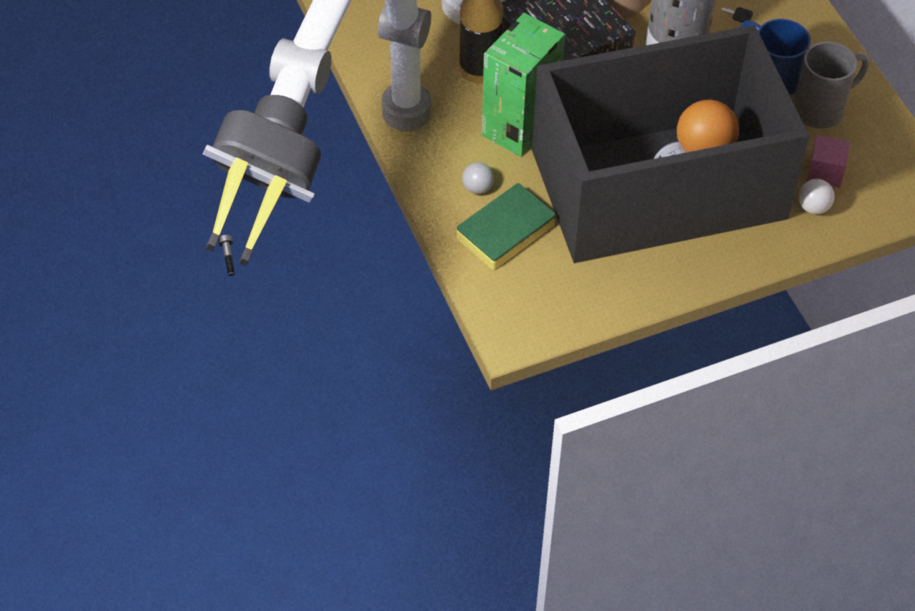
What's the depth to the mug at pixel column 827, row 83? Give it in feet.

about 8.1 feet

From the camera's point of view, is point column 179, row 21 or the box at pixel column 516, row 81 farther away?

point column 179, row 21

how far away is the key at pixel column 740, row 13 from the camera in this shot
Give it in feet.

about 8.7 feet

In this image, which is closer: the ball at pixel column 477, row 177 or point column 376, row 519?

the ball at pixel column 477, row 177

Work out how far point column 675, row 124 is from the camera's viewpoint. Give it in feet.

about 8.3 feet

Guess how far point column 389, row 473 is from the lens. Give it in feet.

about 10.8 feet

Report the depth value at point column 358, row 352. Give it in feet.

about 11.3 feet

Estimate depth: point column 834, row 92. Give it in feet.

about 8.1 feet

